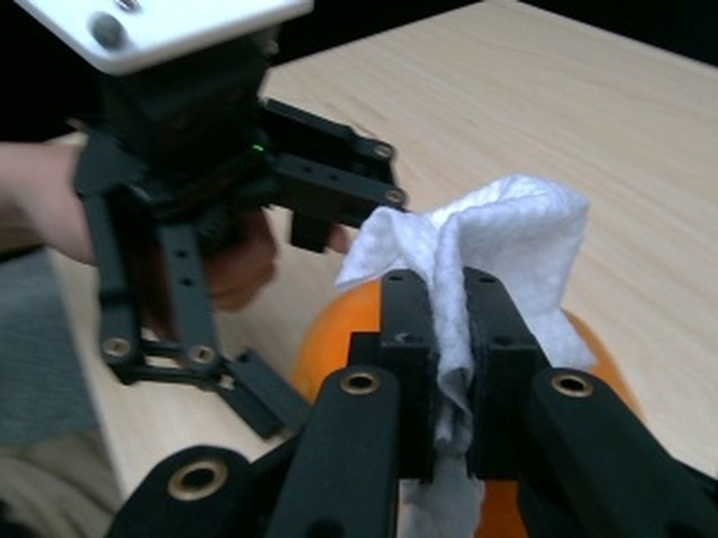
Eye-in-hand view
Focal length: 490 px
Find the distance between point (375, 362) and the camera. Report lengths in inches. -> 3.1 inches or so.
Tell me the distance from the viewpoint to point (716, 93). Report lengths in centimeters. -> It's 42.6 centimeters away.
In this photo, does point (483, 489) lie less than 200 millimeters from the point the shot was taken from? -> yes
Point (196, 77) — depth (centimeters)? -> Roughly 14.0 centimeters from the viewpoint.
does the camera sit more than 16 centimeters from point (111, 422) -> yes
